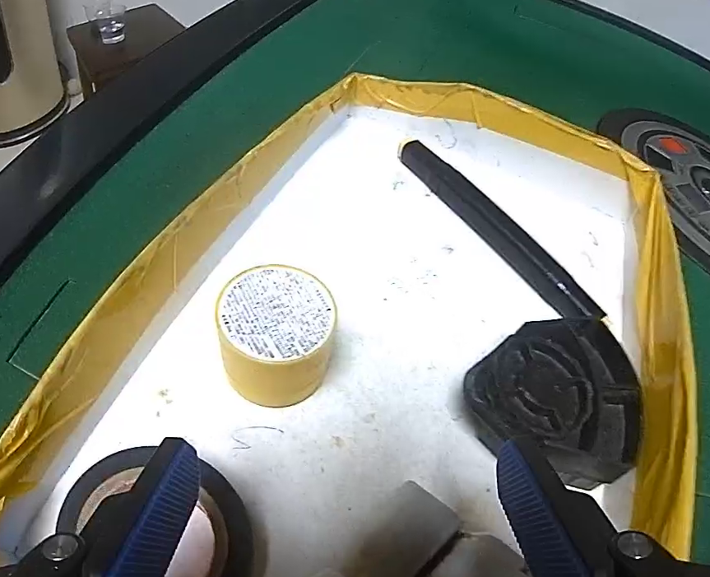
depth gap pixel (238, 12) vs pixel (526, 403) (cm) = 24.1
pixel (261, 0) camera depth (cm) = 42.4
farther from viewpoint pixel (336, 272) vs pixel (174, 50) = pixel (174, 50)
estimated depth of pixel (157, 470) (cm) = 9.3
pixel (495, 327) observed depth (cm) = 20.9
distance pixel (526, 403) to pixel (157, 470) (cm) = 11.5
